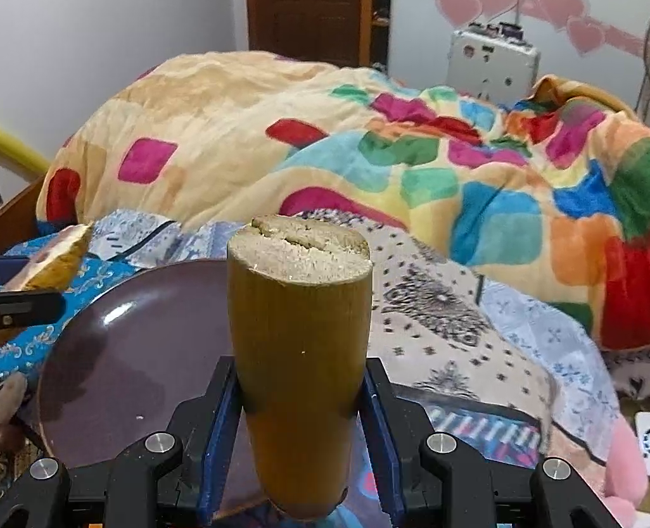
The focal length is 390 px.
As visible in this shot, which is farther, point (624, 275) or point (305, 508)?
point (624, 275)

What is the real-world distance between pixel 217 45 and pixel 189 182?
2190 millimetres

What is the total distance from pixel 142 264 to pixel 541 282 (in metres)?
0.460

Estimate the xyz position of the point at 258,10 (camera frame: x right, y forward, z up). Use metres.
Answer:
(-0.413, 2.223, 1.719)

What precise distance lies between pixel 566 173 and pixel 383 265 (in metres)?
0.471

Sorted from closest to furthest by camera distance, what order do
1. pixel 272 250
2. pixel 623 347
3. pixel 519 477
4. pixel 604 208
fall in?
pixel 519 477
pixel 272 250
pixel 623 347
pixel 604 208

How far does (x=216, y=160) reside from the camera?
0.508m

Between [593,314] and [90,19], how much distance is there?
5.999 feet

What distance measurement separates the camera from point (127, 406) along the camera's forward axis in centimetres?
20.0

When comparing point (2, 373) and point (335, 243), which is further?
point (2, 373)

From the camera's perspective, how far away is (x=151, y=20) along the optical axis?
1.527 meters

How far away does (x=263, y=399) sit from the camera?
0.311ft

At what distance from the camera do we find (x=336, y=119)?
65.7cm

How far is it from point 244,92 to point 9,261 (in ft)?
2.016

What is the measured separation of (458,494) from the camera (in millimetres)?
59

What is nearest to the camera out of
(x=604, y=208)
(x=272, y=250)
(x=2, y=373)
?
(x=272, y=250)

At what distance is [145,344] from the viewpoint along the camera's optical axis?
236mm

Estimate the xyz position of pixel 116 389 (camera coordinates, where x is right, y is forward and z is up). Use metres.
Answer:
(-0.128, 0.208, -0.077)

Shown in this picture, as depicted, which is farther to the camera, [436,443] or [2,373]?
[2,373]

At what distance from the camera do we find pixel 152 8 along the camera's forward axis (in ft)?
4.933

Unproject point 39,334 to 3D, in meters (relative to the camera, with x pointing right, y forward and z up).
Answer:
(-0.220, 0.241, -0.054)

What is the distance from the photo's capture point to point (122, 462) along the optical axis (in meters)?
0.061

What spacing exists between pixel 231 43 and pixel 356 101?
212.3 cm
